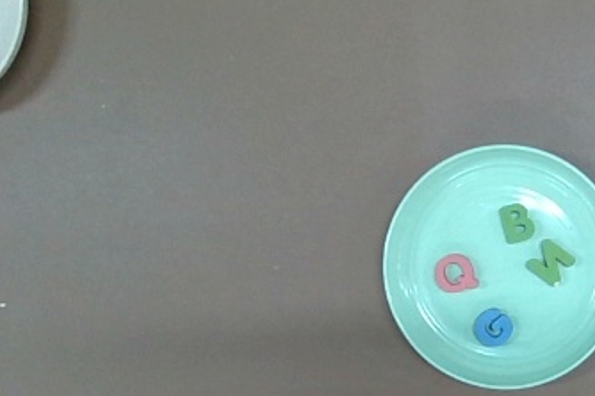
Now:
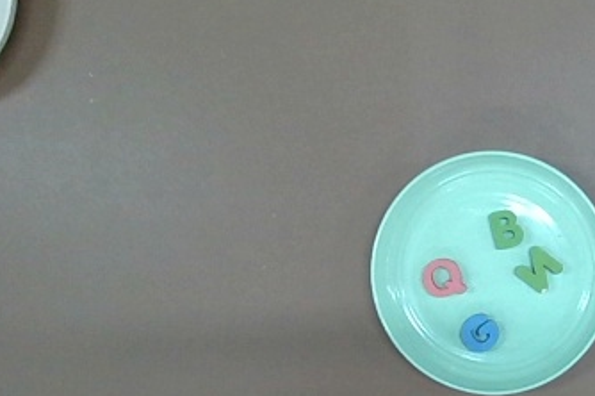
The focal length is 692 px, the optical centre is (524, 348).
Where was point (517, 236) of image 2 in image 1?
[528, 229]
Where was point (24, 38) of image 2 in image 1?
[35, 46]
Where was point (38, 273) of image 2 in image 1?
[55, 278]
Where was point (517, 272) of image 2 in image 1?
[529, 265]
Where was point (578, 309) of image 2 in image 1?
[591, 301]
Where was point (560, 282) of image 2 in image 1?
[572, 275]
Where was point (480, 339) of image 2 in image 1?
[493, 334]
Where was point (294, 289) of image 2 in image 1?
[307, 288]
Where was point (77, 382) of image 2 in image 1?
[95, 385]
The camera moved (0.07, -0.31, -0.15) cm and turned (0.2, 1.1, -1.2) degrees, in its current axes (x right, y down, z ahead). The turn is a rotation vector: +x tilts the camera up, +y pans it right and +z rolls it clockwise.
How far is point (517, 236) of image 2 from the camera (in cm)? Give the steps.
Same point in image 1: (528, 229)
Lens distortion: small
Corrected for the turn = (528, 229) rotated by (-0.2, -1.1, 1.2) degrees = (517, 231)
Shift in y = 231 − 236 = -5 px, too small to triangulate
Depth ≈ 57.5 cm
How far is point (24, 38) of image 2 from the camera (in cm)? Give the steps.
Same point in image 1: (35, 46)
Lens distortion: too large to triangulate
Depth ≈ 56.0 cm
